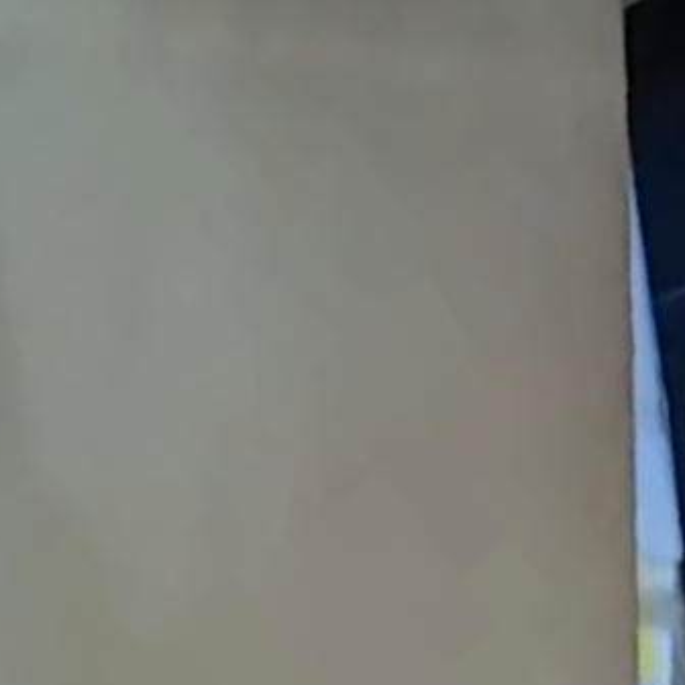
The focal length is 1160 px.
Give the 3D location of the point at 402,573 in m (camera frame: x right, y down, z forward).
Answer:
(0.012, 0.047, 0.238)

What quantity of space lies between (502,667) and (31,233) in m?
0.13

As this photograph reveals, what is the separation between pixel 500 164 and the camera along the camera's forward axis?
264 millimetres

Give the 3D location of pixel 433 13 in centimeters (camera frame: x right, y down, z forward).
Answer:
(2.0, -7.6, 27.3)

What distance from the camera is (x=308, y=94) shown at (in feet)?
0.86

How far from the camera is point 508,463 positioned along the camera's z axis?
0.24 metres

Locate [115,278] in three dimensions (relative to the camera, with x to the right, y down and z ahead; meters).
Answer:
(-0.050, -0.014, 0.251)

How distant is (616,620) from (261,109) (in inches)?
5.19

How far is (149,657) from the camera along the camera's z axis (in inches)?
9.03

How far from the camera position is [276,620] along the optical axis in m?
0.23

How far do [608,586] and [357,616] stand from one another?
0.05 meters

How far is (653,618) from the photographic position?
240 millimetres

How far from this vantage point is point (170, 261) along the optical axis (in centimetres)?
25.2

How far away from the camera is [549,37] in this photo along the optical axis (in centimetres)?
27.5

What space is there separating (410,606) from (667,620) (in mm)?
50

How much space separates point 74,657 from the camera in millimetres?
226
